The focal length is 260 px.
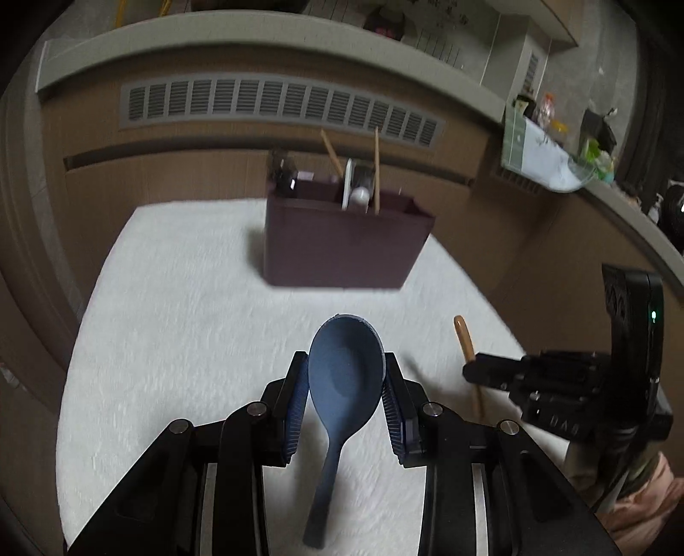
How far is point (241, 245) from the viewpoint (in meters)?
0.330

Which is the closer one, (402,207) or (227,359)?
(227,359)

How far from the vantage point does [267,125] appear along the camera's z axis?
350mm

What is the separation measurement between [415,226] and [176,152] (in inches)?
15.33

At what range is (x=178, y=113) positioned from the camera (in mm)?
279

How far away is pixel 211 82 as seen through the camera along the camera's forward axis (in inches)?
10.47

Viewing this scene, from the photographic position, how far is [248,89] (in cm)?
29.7

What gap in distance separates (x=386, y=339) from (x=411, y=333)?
3.6 centimetres

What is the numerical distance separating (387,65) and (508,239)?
68.6cm

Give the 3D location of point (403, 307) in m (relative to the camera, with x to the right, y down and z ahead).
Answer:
(0.074, 0.022, 0.319)

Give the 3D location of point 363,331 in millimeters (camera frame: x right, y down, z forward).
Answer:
(9, 19, 115)

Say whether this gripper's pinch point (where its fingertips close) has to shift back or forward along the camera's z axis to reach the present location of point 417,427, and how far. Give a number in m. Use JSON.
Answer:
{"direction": "back", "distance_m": 0.060}

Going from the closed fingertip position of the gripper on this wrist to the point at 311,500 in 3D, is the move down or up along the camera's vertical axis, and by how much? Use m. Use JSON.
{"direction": "down", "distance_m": 0.114}

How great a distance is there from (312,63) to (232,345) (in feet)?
1.356

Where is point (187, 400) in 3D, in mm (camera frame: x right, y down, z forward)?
(-124, 89, 169)

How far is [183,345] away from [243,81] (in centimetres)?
37.6

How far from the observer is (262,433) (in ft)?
0.226

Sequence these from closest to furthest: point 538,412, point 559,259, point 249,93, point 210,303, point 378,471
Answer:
point 538,412 < point 378,471 < point 210,303 < point 249,93 < point 559,259

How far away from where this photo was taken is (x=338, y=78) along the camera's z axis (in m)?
0.326

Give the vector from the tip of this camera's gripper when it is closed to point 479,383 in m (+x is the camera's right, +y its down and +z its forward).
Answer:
(0.107, 0.039, 0.046)

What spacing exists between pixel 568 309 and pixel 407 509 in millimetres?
851

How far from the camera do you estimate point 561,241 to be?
641mm

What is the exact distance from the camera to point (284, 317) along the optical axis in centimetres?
26.2

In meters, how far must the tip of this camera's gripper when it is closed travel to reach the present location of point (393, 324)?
0.171

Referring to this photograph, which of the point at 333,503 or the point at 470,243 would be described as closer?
the point at 333,503

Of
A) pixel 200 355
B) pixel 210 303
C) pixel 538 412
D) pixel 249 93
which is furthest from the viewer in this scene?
pixel 249 93

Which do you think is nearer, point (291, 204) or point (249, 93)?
point (291, 204)
